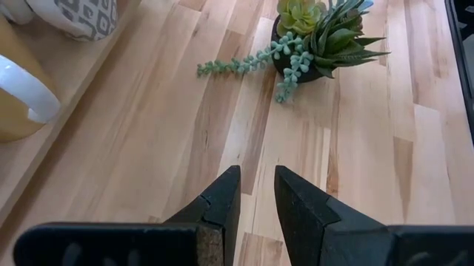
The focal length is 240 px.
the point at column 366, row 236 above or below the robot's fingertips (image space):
below
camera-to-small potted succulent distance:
26.5 centimetres
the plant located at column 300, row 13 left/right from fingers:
right 6.4 centimetres
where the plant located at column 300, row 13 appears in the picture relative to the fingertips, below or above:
above
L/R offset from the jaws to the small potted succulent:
right 7.8 centimetres
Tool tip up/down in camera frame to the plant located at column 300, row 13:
up
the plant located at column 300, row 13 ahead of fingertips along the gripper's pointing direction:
22.5 centimetres
